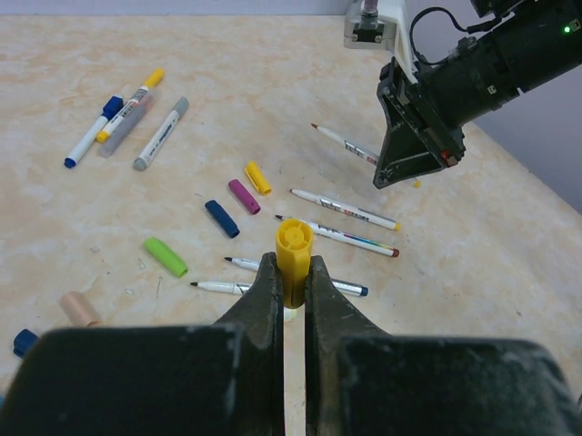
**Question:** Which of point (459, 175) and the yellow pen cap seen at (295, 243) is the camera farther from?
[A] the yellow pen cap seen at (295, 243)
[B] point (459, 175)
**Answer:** [B] point (459, 175)

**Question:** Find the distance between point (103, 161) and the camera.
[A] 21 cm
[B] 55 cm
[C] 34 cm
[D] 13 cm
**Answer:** [C] 34 cm

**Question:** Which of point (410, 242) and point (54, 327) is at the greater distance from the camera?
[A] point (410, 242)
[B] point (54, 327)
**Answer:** [A] point (410, 242)

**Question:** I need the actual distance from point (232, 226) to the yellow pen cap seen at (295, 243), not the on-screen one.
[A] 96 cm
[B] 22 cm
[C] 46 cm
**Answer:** [B] 22 cm

